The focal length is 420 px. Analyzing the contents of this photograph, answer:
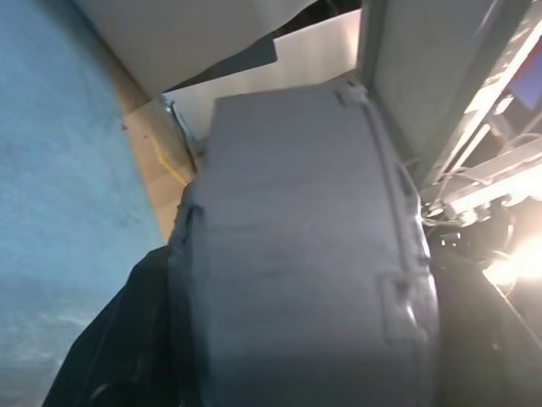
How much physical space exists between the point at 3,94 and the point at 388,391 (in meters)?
0.291

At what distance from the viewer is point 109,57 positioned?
0.625m

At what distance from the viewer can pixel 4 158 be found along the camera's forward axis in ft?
0.740

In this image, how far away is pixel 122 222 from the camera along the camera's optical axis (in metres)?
0.358

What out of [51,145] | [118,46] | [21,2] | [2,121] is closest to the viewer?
[2,121]

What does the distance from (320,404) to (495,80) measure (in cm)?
44.2

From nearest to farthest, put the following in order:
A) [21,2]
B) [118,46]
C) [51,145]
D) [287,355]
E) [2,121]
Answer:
[287,355]
[2,121]
[51,145]
[21,2]
[118,46]

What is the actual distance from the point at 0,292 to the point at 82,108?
10.48 inches

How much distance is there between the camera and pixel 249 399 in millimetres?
60

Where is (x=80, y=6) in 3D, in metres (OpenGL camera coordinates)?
(-0.255, 0.264, -0.546)

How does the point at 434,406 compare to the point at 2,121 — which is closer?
the point at 434,406

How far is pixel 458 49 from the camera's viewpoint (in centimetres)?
42.6

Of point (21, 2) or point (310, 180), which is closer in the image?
point (310, 180)

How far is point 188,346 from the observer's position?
0.066m

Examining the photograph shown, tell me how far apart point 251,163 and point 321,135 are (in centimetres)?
1.5

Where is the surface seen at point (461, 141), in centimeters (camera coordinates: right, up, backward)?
(24.0, 7.7, -53.9)

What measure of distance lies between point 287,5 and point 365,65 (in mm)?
186

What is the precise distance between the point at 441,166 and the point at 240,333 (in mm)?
586

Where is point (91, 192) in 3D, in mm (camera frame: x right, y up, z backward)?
(-142, 8, -325)

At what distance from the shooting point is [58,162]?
0.956ft

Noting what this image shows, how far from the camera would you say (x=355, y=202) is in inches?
2.75

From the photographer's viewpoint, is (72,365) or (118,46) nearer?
(72,365)

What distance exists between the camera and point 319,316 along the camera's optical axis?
61 millimetres
